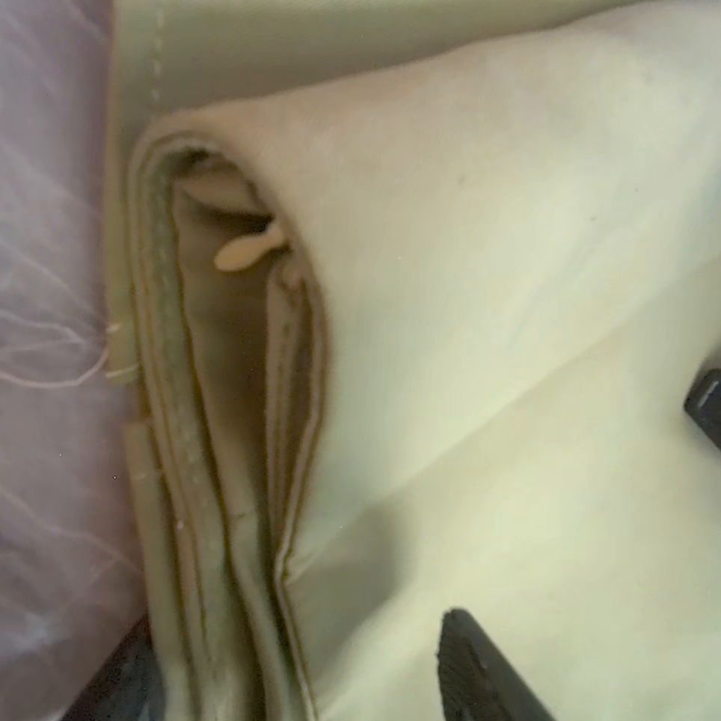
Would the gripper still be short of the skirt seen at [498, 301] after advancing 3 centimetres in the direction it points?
no

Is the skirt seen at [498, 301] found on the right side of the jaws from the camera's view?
yes

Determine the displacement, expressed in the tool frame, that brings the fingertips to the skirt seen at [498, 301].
3.3 centimetres right, 5.6 centimetres up, 1.9 centimetres forward

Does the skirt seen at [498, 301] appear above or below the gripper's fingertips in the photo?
above

